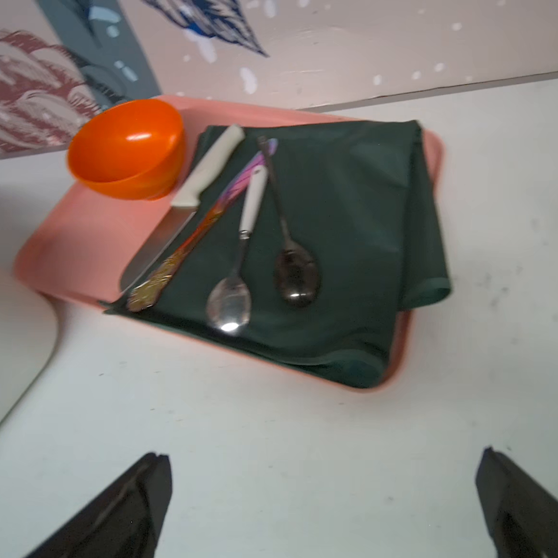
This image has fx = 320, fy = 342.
### How do I reposition the tool tip sideways and up or down so it's aimed at the orange bowl at 125,156 in cm? Round it. Reply in plain English.
21 cm left and 5 cm up in the gripper's own frame.

### What is the lateral distance, with direction, from the gripper tips to the pink tray at 74,256 in cm? Round it. Reply in plain English.
Maybe 25 cm left.

### how far till the fingertips are even with the orange bowl at 125,156
(in cm) Round it. Reply in plain English.
Approximately 29 cm.

### Robot self-check: advance 10 cm in gripper direction; still short of the pink tray at 74,256? Write 1 for yes and 0 for no.
1

